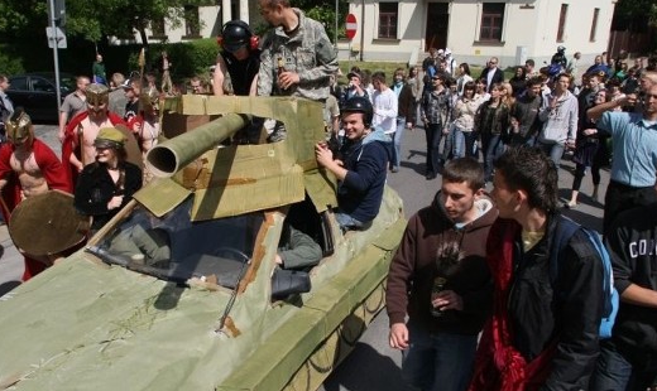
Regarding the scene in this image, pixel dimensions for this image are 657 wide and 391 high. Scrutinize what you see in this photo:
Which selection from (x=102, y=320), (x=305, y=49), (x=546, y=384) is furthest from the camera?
(x=305, y=49)

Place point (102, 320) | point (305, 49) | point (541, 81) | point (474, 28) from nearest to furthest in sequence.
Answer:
1. point (102, 320)
2. point (305, 49)
3. point (541, 81)
4. point (474, 28)

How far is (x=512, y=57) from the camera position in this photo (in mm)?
30349

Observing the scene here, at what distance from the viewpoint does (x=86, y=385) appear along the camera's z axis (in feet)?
8.65

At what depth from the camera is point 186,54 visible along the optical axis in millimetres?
27270

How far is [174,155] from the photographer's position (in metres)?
2.41

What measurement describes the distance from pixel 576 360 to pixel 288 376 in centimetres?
156

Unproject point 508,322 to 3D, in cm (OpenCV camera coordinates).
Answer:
(91, 64, 282)

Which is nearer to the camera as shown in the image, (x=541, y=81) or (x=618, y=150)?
(x=618, y=150)

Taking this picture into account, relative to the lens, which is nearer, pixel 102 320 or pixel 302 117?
pixel 102 320

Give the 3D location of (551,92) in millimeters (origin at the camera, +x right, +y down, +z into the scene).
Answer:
(4134, -1911, 10535)

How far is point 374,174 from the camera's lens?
15.1ft

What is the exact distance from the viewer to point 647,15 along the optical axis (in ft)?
139

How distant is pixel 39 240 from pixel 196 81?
6.17 metres

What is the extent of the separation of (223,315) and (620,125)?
14.5 feet

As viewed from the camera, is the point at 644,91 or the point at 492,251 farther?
the point at 644,91

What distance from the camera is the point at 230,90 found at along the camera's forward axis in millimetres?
5332

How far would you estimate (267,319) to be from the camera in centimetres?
338

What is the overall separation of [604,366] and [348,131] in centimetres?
263

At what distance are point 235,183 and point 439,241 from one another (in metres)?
1.35

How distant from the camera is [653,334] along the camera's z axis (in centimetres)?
295

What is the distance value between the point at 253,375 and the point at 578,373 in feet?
5.23

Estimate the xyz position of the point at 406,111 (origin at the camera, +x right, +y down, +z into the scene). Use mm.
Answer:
(1796, -1950, 12973)
